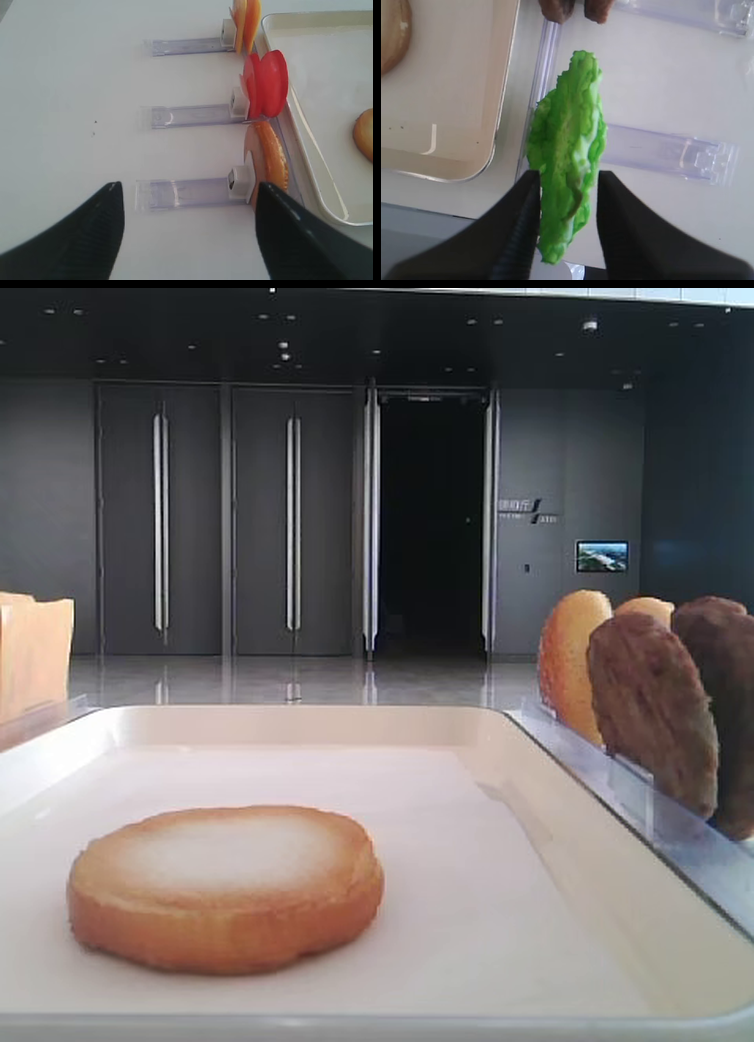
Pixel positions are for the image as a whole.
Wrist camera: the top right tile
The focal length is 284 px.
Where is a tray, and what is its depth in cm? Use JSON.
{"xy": [468, 117], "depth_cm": 23.4}
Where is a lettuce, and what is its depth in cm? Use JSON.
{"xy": [569, 151], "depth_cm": 12.1}
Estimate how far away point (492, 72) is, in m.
0.229
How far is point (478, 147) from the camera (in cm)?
23.6
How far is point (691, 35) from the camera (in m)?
0.237
